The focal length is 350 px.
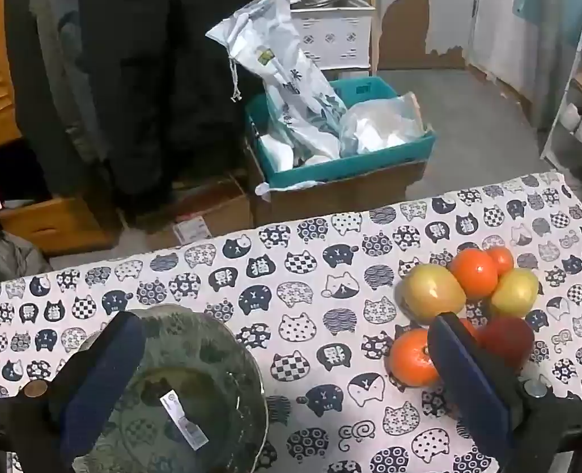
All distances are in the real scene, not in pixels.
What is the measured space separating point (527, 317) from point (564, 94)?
108.2 centimetres

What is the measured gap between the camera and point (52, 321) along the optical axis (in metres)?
0.399

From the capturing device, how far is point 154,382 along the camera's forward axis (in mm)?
360

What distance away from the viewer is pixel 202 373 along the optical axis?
364mm

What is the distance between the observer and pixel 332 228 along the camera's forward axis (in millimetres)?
468

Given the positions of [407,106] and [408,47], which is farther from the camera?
[408,47]

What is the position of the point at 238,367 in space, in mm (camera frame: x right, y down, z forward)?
(-54, 136, 341)

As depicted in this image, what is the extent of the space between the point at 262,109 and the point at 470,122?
1073mm

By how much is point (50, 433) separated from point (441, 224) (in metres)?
0.505

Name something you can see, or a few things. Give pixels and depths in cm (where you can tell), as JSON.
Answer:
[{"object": "scalloped green glass bowl", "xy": [179, 410]}, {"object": "fruit", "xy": [475, 274], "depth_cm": 37.7}]

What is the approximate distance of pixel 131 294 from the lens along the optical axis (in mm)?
421

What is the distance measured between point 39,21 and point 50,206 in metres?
0.519

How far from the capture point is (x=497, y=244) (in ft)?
1.518

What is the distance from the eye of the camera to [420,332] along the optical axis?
1.117ft

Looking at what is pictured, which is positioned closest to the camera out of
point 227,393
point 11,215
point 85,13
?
point 227,393

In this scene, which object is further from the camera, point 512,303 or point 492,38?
point 492,38

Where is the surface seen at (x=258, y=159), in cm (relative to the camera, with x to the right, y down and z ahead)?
(-6.3, -14.7, 65.6)

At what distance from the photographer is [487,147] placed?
1.212m
